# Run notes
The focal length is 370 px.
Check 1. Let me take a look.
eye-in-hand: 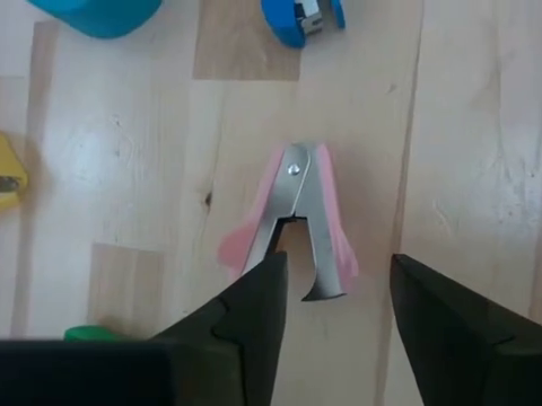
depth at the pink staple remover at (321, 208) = 11.8 centimeters
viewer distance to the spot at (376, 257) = 13.1 centimeters
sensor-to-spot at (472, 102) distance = 12.0 centimeters
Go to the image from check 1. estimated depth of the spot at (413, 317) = 8.2 centimeters
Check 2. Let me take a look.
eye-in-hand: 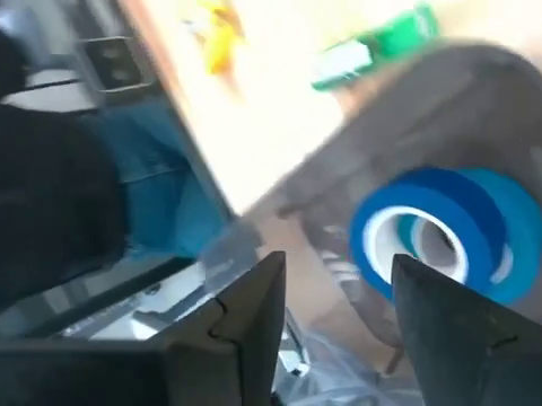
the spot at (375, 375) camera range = 23.4 centimeters
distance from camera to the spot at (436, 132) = 17.4 centimeters
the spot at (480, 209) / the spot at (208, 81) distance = 21.4 centimeters
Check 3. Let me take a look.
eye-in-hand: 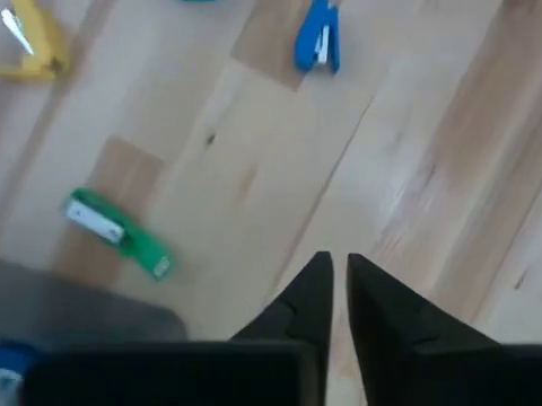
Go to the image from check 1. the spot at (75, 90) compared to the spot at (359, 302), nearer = the spot at (359, 302)
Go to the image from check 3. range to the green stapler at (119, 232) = 22.3 centimeters
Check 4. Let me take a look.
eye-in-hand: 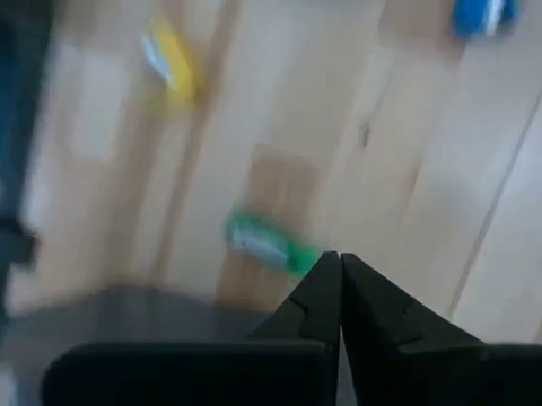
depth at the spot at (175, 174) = 23.0 centimeters
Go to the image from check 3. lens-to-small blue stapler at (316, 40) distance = 20.6 centimeters
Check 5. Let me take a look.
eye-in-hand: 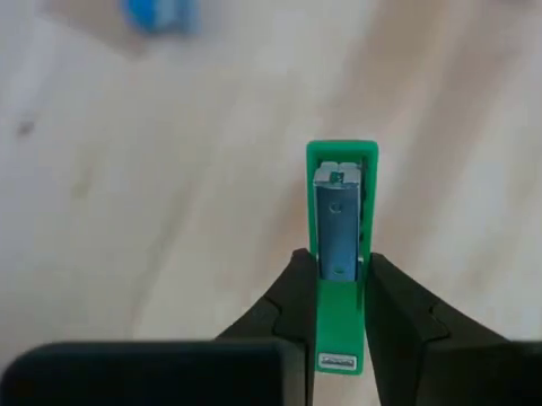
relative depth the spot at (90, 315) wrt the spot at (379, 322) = 10.9 centimeters
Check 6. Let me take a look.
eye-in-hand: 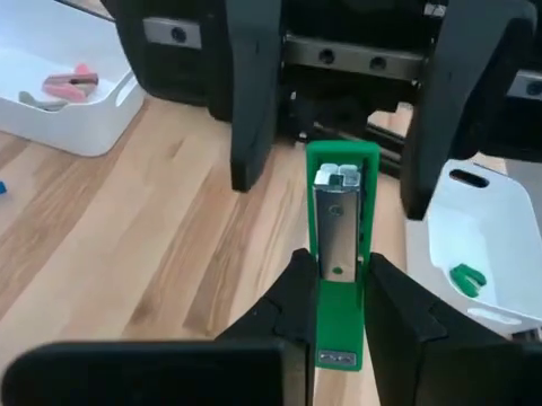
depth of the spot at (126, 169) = 41.9 centimeters
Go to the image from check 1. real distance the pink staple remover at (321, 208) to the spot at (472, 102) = 6.4 centimeters
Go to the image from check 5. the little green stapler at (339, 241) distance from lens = 8.9 centimeters
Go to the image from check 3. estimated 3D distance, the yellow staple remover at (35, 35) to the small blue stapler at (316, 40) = 15.7 centimeters
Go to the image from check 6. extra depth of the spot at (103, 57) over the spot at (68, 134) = 6.4 centimeters
